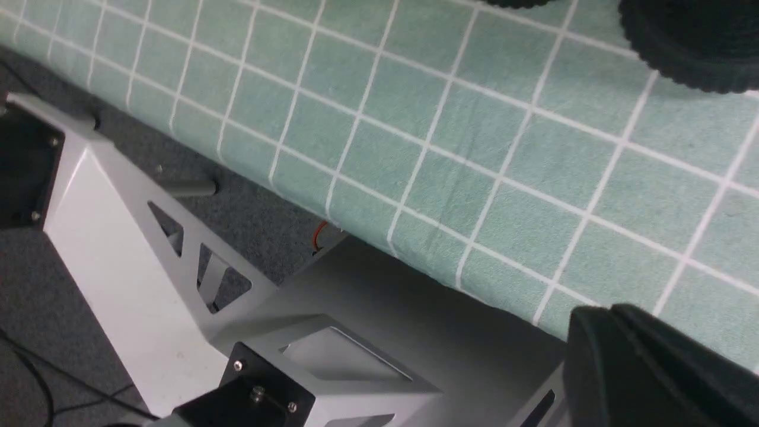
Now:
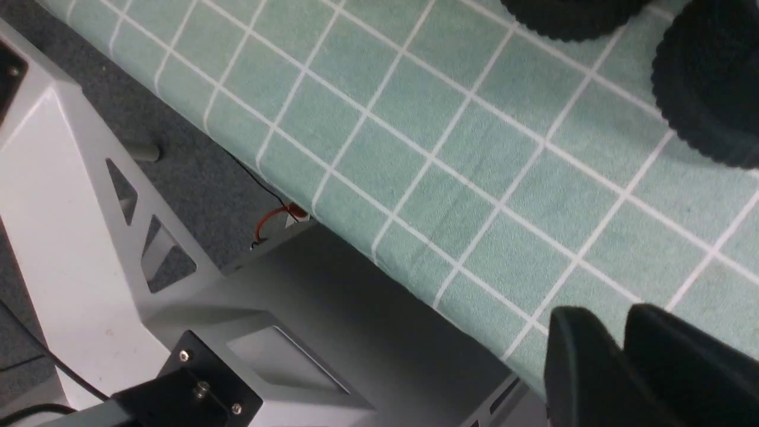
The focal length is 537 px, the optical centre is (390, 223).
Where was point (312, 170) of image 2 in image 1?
[320, 178]
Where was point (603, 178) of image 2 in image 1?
[595, 131]
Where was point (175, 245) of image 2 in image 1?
[229, 268]
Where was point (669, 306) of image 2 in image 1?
[690, 245]
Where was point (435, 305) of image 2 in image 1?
[458, 284]
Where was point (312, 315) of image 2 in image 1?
[369, 313]
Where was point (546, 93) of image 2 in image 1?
[524, 59]
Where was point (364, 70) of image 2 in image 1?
[350, 74]
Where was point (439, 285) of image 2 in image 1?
[456, 264]
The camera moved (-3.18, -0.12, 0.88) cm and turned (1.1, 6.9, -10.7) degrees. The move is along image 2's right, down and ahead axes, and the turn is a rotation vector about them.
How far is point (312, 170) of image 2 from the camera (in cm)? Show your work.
Same point in image 1: (320, 178)
Lens distortion: small
Without the rotation = (320, 178) rotated by (-1.1, -6.9, 10.7) degrees = (262, 169)
Shift in x = 262 - 312 = -50 px
Pixels from centre = 262 - 390 = -128 px
Depth = (focal length · move right - pixels from centre · move ahead) / shift = (537 · (-3.18) - (-128) · 0.88) / (-50) = (-1707.66 - (-112.64)) / (-50) = -1595.02 / (-50) = 31.9 cm
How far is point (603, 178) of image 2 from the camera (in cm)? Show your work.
Same point in image 1: (595, 131)
Lens distortion: small
Without the rotation = (595, 131) rotated by (-1.1, -6.9, 10.7) degrees = (536, 177)
Shift in x = 536 - 603 = -67 px
Pixels from centre = 536 - 390 = 146 px
Depth = (focal length · move right - pixels from centre · move ahead) / shift = (537 · (-3.18) - 146 · 0.88) / (-67) = (-1707.66 - 128.48) / (-67) = -1836.14 / (-67) = 27.4 cm
